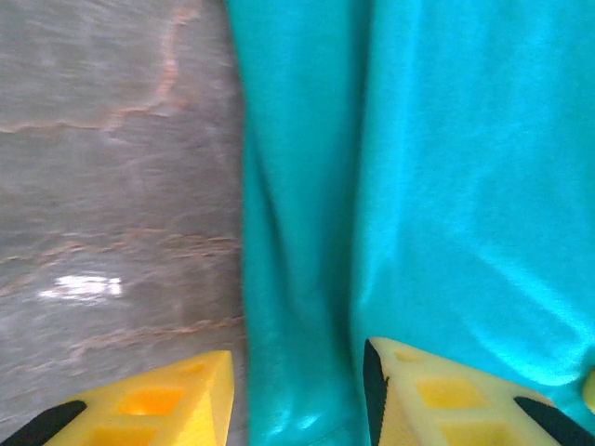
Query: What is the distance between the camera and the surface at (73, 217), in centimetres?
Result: 9.7
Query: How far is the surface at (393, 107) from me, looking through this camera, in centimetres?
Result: 10.6
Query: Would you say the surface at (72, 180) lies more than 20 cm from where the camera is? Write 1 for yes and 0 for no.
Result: 0
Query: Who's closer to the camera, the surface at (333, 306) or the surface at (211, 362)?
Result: surface at (211, 362)
